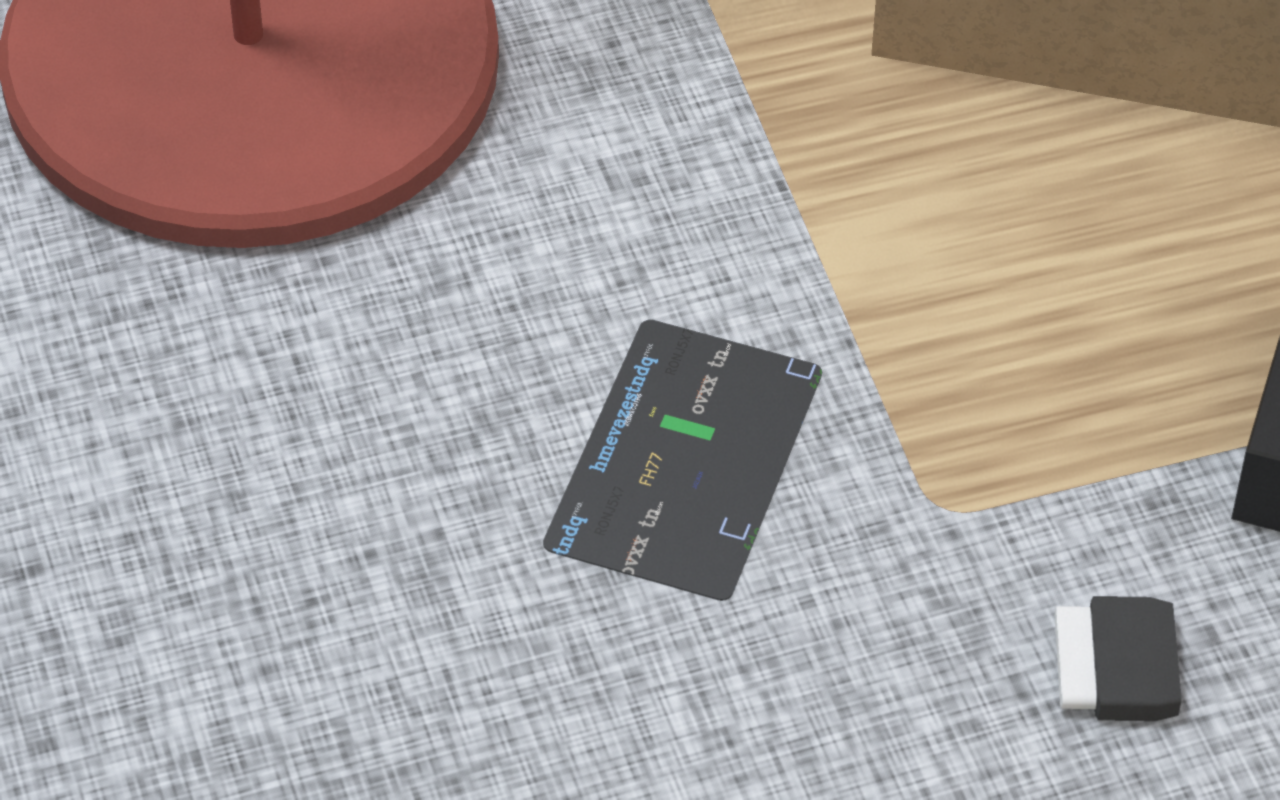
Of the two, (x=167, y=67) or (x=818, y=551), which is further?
(x=167, y=67)

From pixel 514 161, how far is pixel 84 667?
0.692 feet

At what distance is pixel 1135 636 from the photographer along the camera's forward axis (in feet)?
3.316

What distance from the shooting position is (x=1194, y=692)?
3.315ft

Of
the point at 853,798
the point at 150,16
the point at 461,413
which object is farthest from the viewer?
the point at 150,16

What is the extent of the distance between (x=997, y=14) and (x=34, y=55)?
0.284 m

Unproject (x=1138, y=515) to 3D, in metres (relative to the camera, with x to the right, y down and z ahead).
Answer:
(0.136, 0.032, 1.046)

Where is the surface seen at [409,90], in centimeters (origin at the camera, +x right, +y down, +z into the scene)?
(-6.8, -9.1, 112.4)

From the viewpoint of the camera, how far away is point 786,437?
1.061 metres

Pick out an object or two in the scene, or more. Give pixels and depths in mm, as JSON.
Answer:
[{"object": "card", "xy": [684, 460], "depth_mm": 1056}]

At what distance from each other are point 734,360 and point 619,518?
64mm

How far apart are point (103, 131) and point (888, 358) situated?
23.7 centimetres

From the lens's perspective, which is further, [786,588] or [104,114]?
[104,114]

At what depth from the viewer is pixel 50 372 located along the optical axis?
107.5cm

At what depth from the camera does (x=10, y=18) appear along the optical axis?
1.142 metres

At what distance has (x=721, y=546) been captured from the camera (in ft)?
3.405

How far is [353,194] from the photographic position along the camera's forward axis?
109.9 centimetres

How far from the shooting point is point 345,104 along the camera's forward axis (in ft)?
3.675
